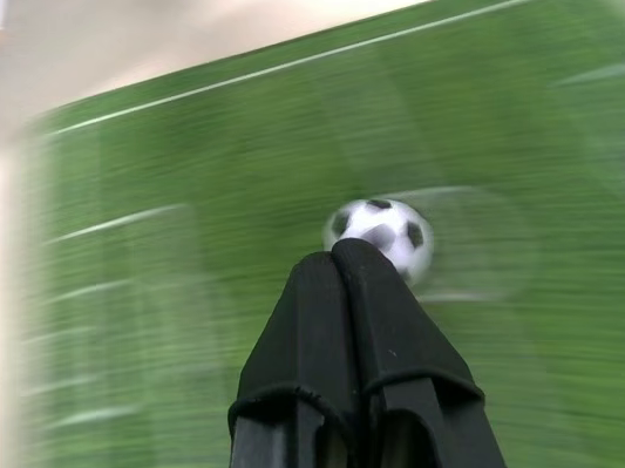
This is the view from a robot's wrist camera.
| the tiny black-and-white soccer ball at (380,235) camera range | 120 mm |
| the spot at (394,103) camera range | 161 mm |
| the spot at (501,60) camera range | 164 mm |
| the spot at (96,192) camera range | 161 mm |
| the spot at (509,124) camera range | 149 mm |
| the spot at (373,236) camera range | 119 mm |
